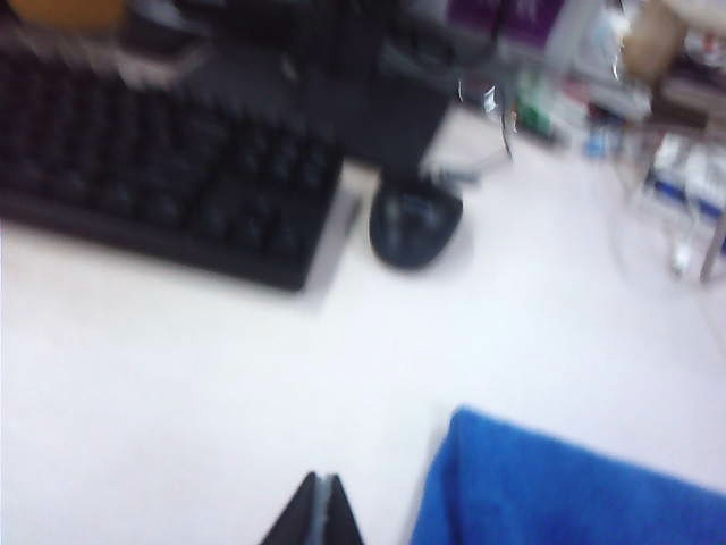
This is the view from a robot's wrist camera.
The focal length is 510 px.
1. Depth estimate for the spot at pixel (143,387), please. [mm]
It's roughly 227 mm from the lens.
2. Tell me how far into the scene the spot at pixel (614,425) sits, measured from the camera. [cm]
27.8 cm, roughly.
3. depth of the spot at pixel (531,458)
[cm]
About 22.7 cm from the camera.
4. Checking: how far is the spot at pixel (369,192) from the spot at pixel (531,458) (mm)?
Just about 233 mm.
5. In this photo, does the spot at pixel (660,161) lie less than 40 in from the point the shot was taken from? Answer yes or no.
yes
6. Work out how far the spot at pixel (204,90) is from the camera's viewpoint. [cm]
Roughly 43.9 cm from the viewpoint.
